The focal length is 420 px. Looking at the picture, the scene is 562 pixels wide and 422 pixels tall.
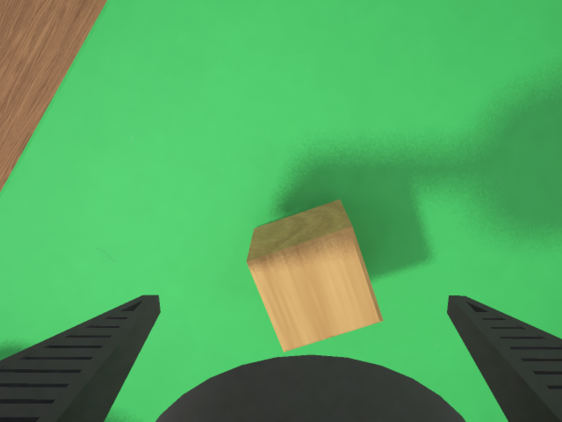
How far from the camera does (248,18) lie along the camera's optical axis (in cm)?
16.0

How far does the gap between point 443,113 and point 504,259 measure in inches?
2.83

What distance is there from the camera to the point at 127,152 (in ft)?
0.574

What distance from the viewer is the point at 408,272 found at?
18.8cm

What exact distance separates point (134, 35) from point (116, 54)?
1.0 centimetres

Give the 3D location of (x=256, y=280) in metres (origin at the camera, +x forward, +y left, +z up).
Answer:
(0.148, 0.008, -0.024)

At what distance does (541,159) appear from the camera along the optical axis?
0.173 metres

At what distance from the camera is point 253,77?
166mm

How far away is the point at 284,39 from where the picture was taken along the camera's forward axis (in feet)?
0.530

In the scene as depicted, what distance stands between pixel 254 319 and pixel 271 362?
5.57 inches

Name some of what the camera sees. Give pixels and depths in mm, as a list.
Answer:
- cube (312, 276): 147 mm

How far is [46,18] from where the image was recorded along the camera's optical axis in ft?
2.569

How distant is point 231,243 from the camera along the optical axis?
18.5 cm

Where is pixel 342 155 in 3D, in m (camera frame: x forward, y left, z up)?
(0.174, -0.025, 0.023)
